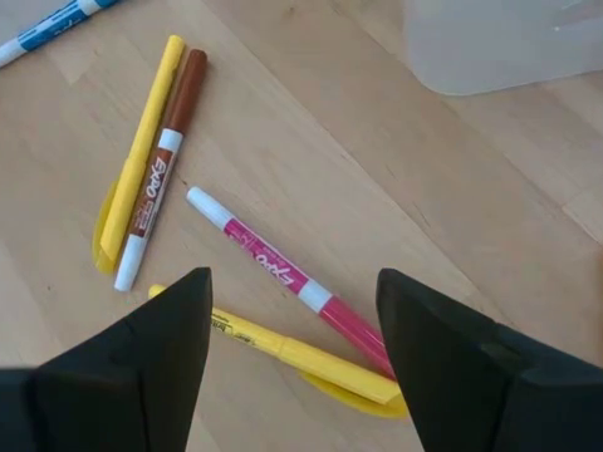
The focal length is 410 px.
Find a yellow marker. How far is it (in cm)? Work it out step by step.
Location: (118, 202)
Opposite edges: (98, 269), (171, 35)
Size in pixels = √((171 − 98)² + (269 − 35)²) = 245 px
True size ≈ 13.6 cm
Depth = focal length × true size / size in pixels = 410 × 13.6 / 245 = 22.8 cm
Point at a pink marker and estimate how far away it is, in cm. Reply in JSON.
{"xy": [325, 303], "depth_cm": 18.2}
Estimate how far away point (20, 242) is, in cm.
24.6
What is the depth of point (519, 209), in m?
0.173
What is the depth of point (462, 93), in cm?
18.6
